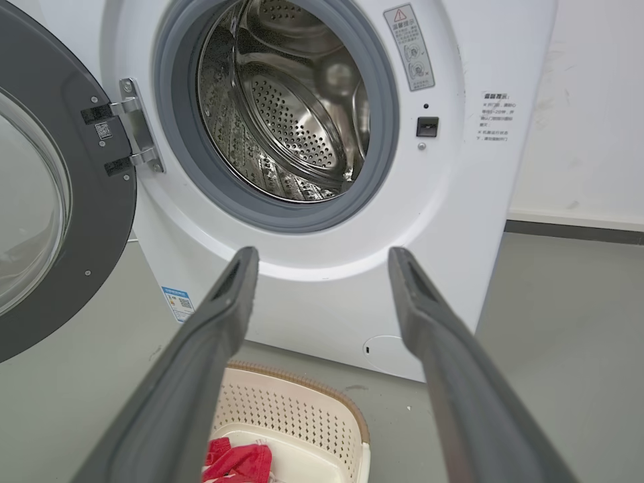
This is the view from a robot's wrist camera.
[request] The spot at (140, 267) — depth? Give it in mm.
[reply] Its depth is about 1007 mm.
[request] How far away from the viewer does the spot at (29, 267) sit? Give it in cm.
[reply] Its depth is about 41.7 cm.
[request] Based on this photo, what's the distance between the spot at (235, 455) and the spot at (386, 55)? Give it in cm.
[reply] My estimate is 57.5 cm.
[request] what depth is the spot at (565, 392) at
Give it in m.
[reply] Close to 0.596 m.
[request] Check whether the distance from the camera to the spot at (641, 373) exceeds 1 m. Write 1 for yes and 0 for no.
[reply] 0
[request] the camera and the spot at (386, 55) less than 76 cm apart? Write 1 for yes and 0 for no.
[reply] 1
